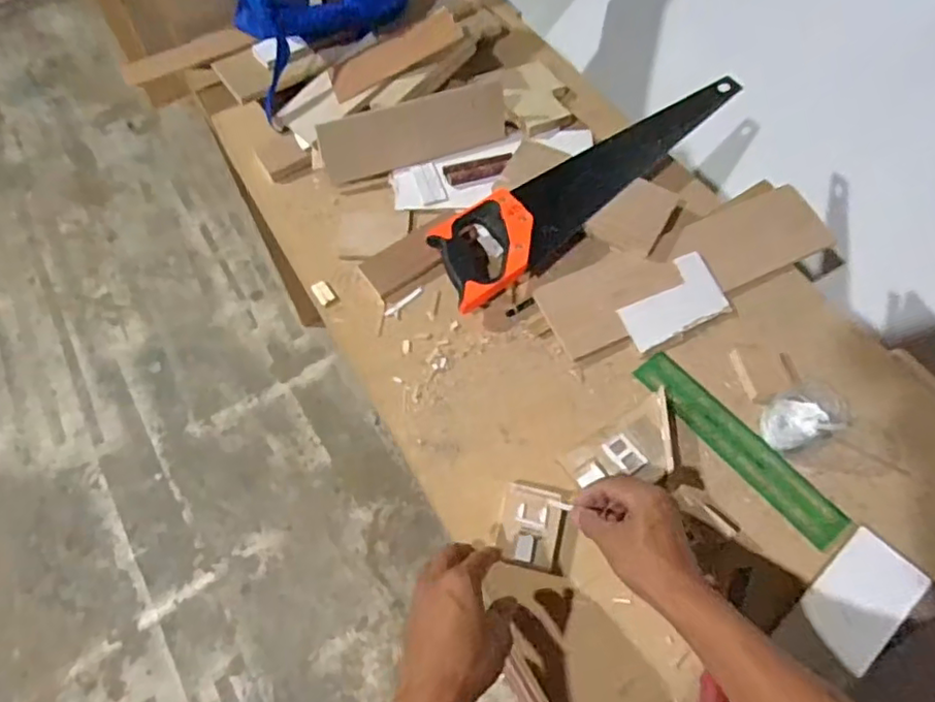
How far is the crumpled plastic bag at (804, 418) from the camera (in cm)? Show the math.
Edge pixels: (761, 436), (841, 399)
True span: about 9.7 cm
Span in pixels = sqrt((841 - 761)^2 + (436 - 399)^2) = 88 px
Focal length: about 640 px
Depth = focal length * true span / span in pixels = 640 * 9.7 / 88 = 70.5 cm
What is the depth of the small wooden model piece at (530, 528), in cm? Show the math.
Edge pixels: (539, 485), (528, 568)
True span: about 8.4 cm
Span in pixels = sqrt((539 - 528)^2 + (568 - 485)^2) = 84 px
Depth = focal length * true span / span in pixels = 640 * 8.4 / 84 = 64.0 cm
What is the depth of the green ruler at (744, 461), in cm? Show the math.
Edge pixels: (647, 359), (839, 539)
True span: about 28.8 cm
Span in pixels = sqrt((839 - 647)^2 + (539 - 359)^2) = 263 px
Depth = focal length * true span / span in pixels = 640 * 28.8 / 263 = 70.1 cm
